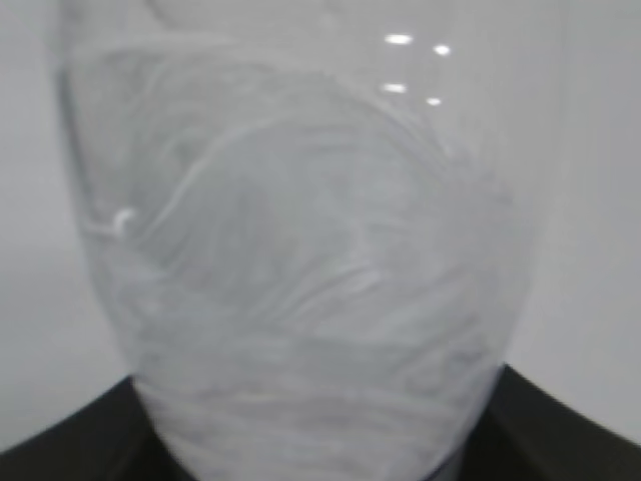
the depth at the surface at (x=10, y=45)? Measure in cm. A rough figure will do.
Its depth is about 46 cm.
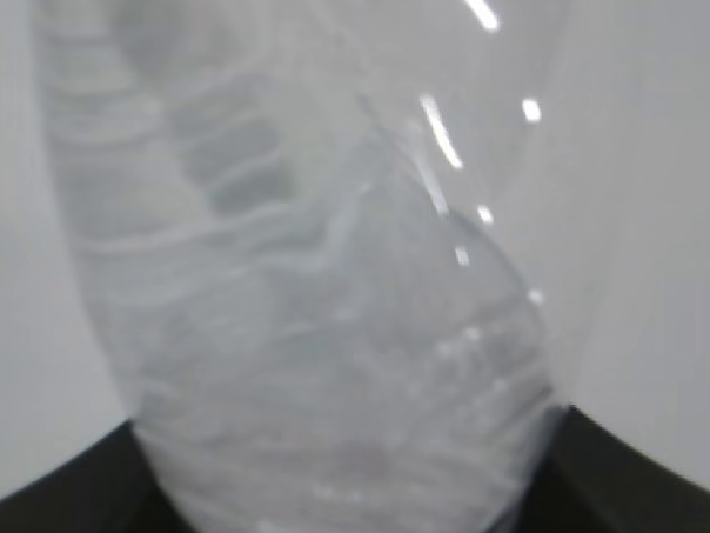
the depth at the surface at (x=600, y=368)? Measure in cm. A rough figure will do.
Its depth is about 35 cm.
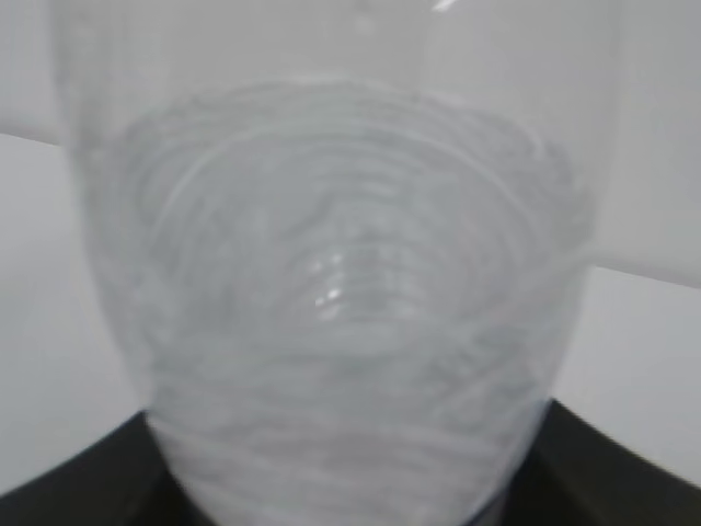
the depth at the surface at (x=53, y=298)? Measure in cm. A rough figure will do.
Its depth is about 36 cm.
